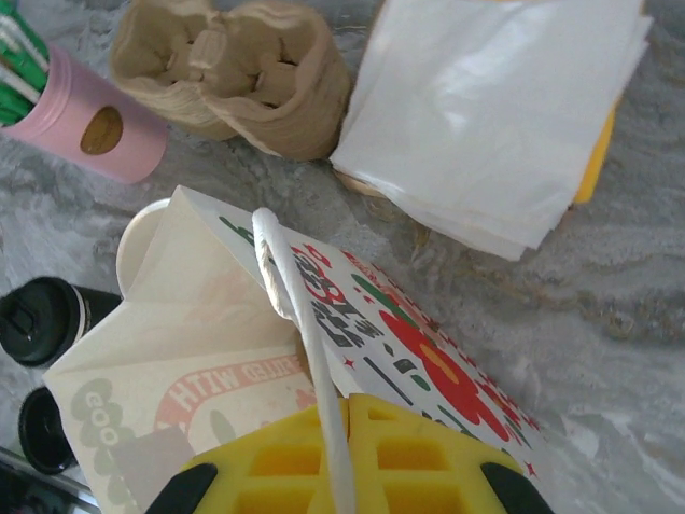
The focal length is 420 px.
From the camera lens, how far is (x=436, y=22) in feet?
1.301

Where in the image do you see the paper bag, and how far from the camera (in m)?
[204,356], 0.235 m

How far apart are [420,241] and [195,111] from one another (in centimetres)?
24.9

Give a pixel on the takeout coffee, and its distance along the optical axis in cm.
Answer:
(63,314), 39.2 cm

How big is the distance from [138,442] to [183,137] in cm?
42.9

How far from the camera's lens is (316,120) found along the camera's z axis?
1.187ft

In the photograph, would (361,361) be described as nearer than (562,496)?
Yes

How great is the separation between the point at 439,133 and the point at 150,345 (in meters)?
0.290

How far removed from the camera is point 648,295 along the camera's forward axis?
34.4cm

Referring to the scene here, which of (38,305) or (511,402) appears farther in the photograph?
(38,305)

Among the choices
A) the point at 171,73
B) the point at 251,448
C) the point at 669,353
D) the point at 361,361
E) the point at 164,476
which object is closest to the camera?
the point at 251,448

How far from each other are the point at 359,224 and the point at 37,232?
0.468 meters

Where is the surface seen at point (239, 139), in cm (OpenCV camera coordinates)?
(-12.3, -14.0, 50.1)

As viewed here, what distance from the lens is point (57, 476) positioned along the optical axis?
500 mm

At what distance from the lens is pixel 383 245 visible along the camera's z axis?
16.67 inches

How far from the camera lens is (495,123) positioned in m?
0.354

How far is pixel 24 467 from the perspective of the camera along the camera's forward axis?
0.517m

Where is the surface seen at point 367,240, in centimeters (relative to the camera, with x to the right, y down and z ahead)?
(2.6, -1.6, 42.9)

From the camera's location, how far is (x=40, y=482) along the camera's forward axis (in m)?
0.503
